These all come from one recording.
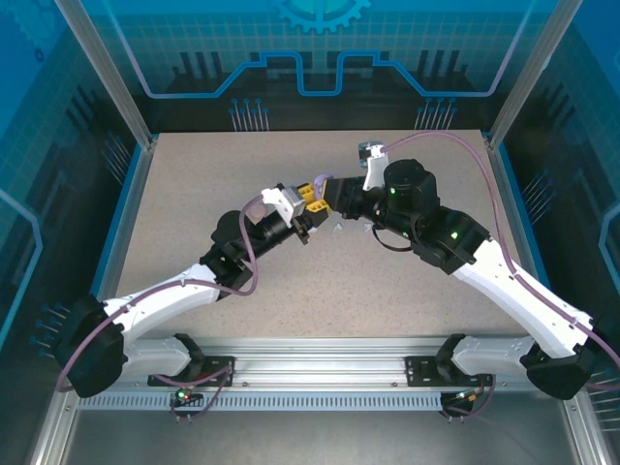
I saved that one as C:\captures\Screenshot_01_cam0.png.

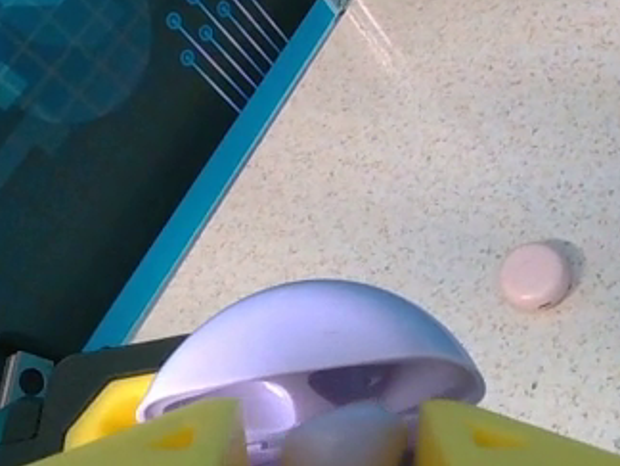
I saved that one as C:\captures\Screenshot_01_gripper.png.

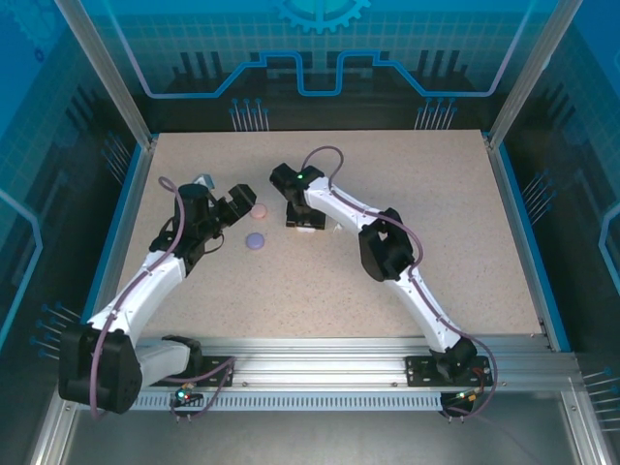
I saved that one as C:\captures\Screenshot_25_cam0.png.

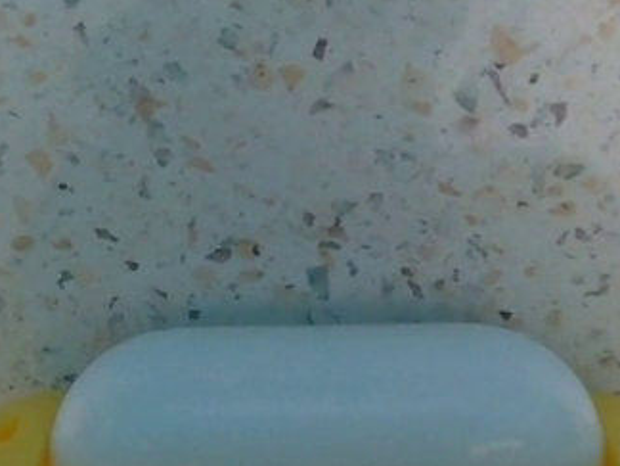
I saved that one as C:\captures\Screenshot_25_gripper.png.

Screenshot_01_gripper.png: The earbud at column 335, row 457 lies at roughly 92 millimeters from the camera.
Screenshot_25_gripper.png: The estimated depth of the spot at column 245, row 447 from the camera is 74 millimeters.
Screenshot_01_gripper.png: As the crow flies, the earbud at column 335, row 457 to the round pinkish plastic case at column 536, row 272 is 448 millimeters.
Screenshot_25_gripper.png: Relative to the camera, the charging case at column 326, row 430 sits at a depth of 75 millimeters.
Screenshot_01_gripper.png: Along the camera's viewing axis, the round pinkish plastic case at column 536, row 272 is 514 millimeters out.
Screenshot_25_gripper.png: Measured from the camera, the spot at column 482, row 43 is 80 millimeters away.
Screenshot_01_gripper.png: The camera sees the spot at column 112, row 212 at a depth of 790 millimeters.
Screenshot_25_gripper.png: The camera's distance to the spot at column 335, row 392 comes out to 76 millimeters.
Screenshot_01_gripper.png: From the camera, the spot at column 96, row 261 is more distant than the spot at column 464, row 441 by 710 millimeters.
